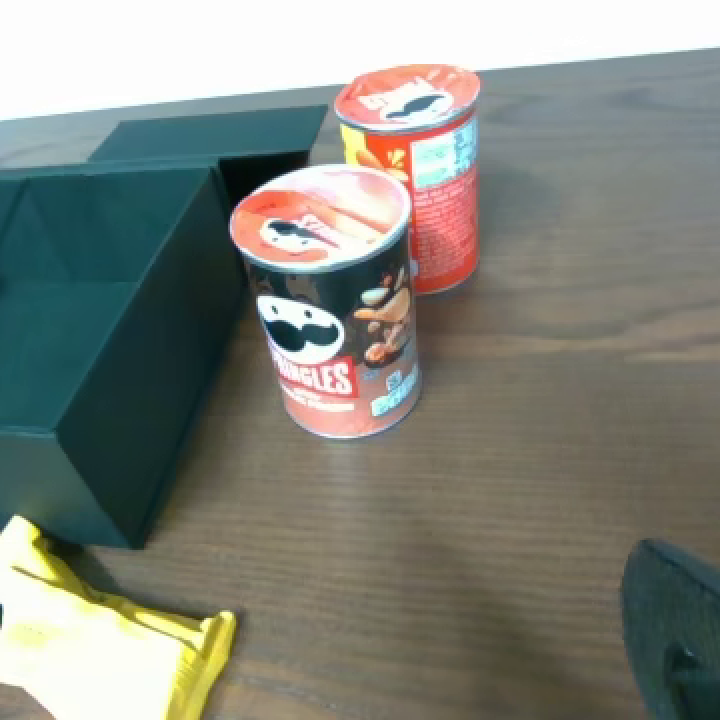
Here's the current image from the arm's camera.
In this image, the depth of the container near (319, 223) is roughly 25.0 cm.
Aligning the claw with the container near (319, 223) in the gripper frame takes 0.7 cm to the right and 1.4 cm up.
